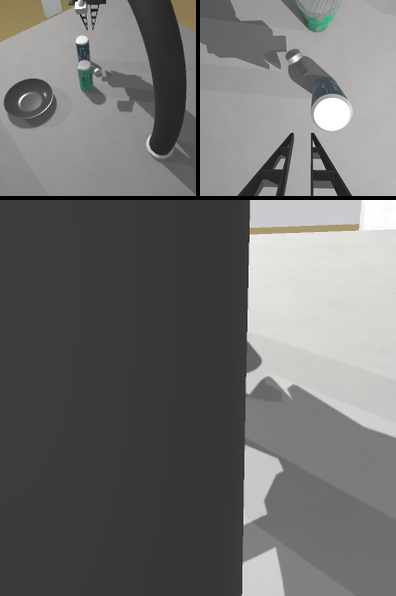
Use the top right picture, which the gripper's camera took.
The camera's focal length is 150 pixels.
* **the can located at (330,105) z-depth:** 18 cm
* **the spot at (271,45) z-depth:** 29 cm
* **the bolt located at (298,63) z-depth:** 28 cm
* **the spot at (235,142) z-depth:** 38 cm
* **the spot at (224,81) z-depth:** 33 cm
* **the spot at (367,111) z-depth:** 31 cm
